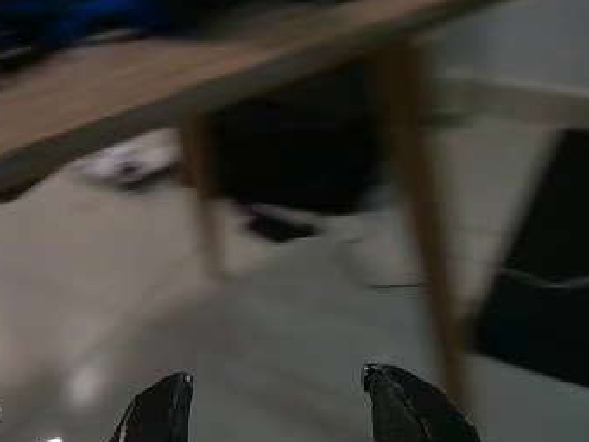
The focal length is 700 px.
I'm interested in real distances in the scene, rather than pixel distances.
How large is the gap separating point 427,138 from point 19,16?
413mm

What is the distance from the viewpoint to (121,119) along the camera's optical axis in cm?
31.9

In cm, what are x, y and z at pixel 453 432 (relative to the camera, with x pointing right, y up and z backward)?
(1.9, -2.6, -8.6)

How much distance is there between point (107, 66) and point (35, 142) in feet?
0.277

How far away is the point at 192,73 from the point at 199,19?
0.072 meters

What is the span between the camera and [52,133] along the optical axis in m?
0.295

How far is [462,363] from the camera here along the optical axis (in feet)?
2.639

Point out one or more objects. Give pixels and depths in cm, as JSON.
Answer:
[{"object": "table leg", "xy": [417, 178], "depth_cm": 71.8}]

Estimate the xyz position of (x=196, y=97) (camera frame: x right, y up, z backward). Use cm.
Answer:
(-4.8, 5.9, -34.5)

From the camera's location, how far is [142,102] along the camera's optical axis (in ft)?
1.066

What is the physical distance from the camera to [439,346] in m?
0.803

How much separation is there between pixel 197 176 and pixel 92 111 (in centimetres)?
83.7

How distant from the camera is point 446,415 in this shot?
0.300ft

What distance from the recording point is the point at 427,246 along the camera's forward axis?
0.756 m

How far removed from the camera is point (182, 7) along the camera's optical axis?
0.405m
